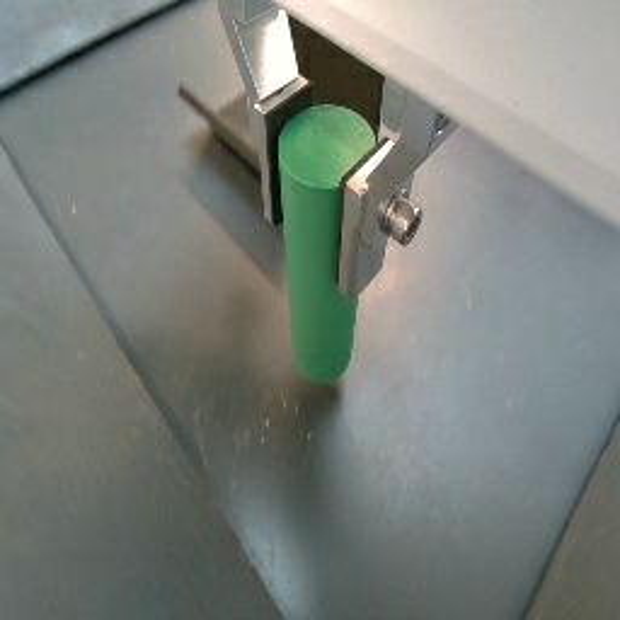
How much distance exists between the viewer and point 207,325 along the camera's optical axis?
0.24 m

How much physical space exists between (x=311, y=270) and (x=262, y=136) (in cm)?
4.1

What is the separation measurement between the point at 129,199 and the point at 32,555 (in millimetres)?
214

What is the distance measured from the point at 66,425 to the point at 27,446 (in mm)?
17

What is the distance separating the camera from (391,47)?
0.08m

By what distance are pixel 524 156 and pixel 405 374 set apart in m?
0.17

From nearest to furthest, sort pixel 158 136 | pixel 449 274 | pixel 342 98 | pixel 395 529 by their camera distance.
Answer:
pixel 395 529 → pixel 449 274 → pixel 342 98 → pixel 158 136

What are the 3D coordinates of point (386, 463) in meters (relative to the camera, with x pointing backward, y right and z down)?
(-0.198, 0.044, 0.061)

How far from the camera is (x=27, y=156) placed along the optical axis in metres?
0.32

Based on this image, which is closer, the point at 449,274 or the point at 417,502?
the point at 417,502

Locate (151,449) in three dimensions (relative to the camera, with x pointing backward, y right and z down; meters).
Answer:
(-0.182, -0.073, 0.051)

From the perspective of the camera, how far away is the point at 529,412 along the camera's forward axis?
20.7cm

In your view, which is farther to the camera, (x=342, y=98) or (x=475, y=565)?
(x=342, y=98)

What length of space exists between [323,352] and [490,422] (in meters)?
0.10

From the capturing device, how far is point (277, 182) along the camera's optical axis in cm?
14.7

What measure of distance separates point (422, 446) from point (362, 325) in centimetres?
6.5

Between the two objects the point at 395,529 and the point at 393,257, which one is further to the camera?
the point at 393,257

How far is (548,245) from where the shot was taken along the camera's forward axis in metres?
0.26

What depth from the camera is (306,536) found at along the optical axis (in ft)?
0.60

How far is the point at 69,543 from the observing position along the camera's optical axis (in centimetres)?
13.4

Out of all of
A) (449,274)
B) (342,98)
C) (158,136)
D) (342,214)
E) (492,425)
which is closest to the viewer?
(342,214)

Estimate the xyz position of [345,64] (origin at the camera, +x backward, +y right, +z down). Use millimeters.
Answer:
(-288, 32, -141)

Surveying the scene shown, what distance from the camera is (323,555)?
0.18 meters
